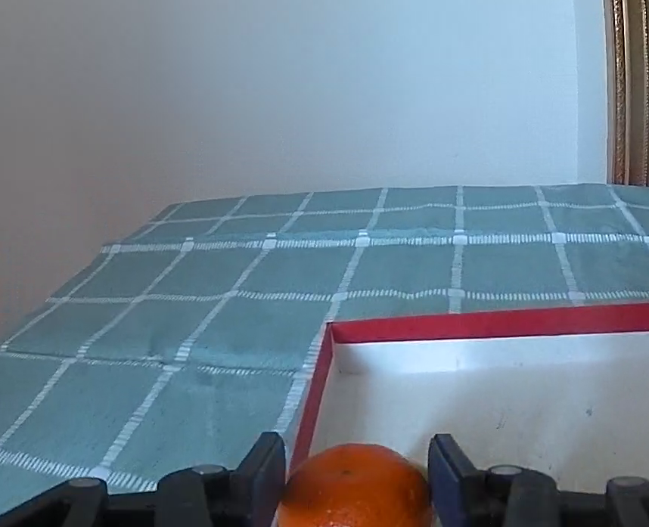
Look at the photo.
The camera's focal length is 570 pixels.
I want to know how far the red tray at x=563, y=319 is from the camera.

11.9 inches

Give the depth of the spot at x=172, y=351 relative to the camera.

14.9 inches

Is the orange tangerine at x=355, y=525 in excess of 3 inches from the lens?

Yep

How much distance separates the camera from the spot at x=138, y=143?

33.0 inches

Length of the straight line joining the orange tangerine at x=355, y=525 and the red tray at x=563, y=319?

8.6 inches

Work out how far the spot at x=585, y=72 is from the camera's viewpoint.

31.7 inches

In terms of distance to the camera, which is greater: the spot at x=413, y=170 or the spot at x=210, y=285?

The spot at x=413, y=170

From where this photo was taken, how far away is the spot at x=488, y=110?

33.3 inches

